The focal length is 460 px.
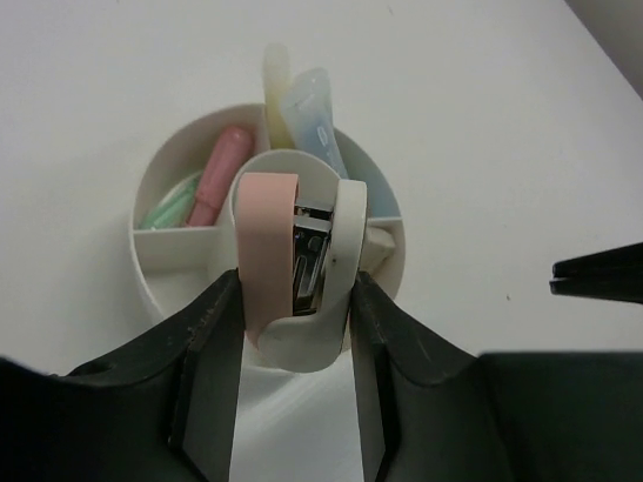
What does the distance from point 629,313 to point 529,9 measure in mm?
370

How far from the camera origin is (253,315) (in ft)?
0.465

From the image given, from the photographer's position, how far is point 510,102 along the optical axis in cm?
47.8

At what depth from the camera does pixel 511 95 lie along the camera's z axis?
0.481 metres

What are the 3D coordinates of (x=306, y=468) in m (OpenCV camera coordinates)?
(-0.010, 0.143, 0.293)

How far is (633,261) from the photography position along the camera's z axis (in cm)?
14.5

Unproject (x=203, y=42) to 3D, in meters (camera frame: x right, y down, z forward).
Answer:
(-0.097, -0.164, 0.375)

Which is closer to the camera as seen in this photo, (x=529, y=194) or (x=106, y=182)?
(x=106, y=182)

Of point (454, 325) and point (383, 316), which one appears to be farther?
point (454, 325)

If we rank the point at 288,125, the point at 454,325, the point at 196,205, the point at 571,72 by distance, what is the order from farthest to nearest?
the point at 571,72, the point at 454,325, the point at 196,205, the point at 288,125

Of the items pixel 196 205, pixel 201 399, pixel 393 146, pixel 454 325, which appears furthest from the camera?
pixel 393 146

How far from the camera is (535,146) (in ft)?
1.533

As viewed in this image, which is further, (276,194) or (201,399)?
(276,194)

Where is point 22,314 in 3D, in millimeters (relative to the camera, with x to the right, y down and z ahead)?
(-176, 43, 269)

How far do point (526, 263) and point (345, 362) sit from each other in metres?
0.197

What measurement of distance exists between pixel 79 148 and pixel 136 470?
30.1 centimetres

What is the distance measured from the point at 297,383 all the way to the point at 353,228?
209mm

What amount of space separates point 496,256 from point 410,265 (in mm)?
87

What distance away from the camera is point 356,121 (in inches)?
15.73

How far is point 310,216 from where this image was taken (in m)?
0.133

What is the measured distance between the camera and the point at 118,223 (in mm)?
304

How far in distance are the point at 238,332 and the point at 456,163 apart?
34.1 cm

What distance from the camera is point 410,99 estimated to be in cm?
43.0
